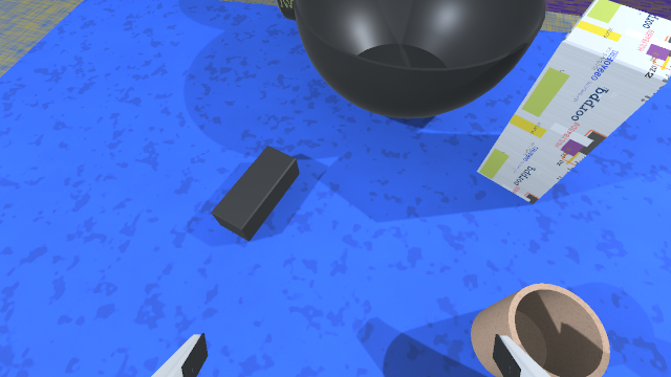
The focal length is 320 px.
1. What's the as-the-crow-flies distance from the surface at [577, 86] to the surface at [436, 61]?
~13.9 cm
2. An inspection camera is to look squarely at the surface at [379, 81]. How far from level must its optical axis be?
~5 deg
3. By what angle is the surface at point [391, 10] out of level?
~53 deg
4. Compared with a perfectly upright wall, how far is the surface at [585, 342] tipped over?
~0 deg
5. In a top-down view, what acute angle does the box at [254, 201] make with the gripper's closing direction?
~61 deg
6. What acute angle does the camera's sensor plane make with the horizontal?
~31 deg
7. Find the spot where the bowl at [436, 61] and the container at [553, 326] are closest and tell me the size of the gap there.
~10.1 cm
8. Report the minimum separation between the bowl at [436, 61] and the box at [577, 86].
~1.4 cm
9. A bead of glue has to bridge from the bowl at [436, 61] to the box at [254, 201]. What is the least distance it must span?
~5.0 cm
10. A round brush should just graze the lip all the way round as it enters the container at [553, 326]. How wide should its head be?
~3.1 cm
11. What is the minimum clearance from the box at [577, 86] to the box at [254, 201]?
~11.7 cm
